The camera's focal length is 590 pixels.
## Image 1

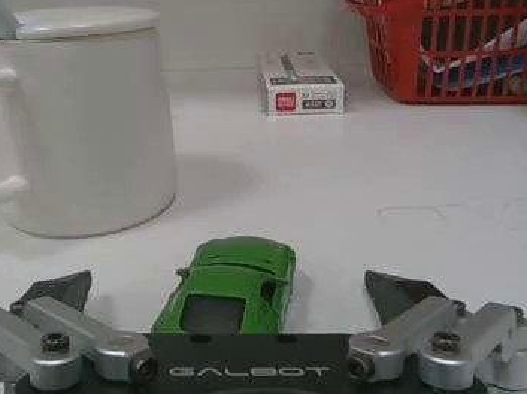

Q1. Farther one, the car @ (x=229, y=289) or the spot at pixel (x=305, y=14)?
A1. the spot at pixel (x=305, y=14)

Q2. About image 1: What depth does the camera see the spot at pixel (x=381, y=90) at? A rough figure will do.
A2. 51 centimeters

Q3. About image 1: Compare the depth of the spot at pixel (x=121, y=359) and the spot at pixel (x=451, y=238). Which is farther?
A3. the spot at pixel (x=451, y=238)

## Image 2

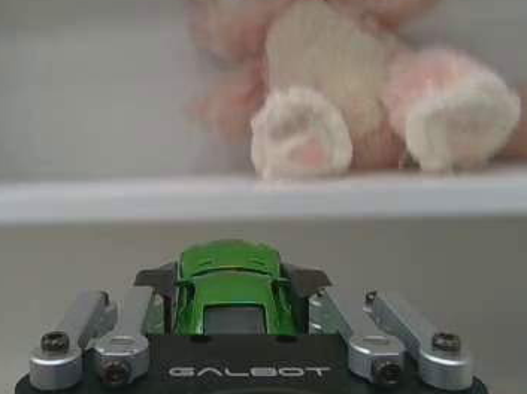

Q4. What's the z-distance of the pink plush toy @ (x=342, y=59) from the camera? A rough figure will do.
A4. 47 centimeters

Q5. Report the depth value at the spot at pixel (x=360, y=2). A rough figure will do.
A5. 49 centimeters

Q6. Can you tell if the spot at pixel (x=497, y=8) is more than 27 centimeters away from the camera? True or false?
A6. true

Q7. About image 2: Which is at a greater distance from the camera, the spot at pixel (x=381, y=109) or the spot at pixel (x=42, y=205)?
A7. the spot at pixel (x=381, y=109)

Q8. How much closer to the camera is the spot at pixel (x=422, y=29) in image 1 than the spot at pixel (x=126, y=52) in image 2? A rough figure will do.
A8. 18 centimeters

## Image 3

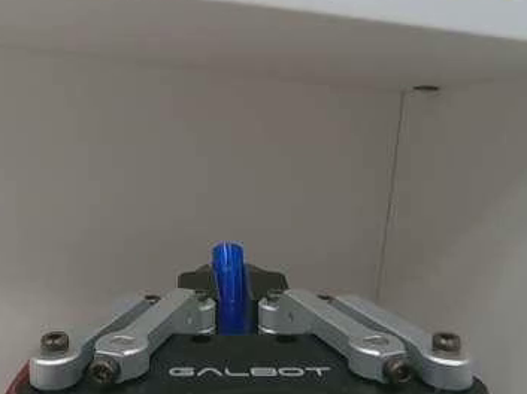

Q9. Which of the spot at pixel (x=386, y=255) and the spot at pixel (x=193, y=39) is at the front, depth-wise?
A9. the spot at pixel (x=193, y=39)

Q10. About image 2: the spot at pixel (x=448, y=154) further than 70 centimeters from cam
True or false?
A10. false

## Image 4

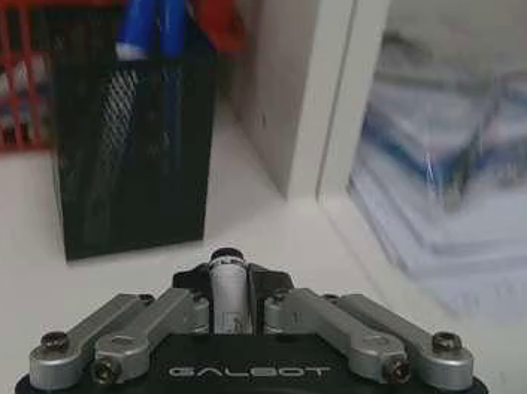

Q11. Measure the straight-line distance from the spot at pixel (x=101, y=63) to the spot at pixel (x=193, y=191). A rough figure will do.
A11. 8 centimeters

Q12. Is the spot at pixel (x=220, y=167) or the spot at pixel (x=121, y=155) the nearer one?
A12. the spot at pixel (x=121, y=155)

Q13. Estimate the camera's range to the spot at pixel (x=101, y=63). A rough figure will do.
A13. 23 centimeters

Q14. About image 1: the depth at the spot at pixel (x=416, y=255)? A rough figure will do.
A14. 25 centimeters

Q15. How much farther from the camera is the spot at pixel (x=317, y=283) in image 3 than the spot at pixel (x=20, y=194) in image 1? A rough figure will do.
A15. 22 centimeters

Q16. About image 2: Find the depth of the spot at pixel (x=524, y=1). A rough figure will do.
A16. 56 centimeters

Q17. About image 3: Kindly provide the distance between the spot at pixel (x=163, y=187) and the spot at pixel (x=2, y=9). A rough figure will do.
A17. 21 centimeters

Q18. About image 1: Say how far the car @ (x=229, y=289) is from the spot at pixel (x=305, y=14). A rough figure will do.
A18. 45 centimeters

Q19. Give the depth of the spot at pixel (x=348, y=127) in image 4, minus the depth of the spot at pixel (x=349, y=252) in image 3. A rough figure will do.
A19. -14 centimeters

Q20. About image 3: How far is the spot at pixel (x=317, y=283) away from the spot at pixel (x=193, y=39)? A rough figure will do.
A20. 24 centimeters

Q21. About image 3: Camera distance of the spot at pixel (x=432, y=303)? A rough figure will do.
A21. 39 centimeters

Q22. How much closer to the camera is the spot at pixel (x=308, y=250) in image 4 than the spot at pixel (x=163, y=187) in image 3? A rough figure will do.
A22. 12 centimeters

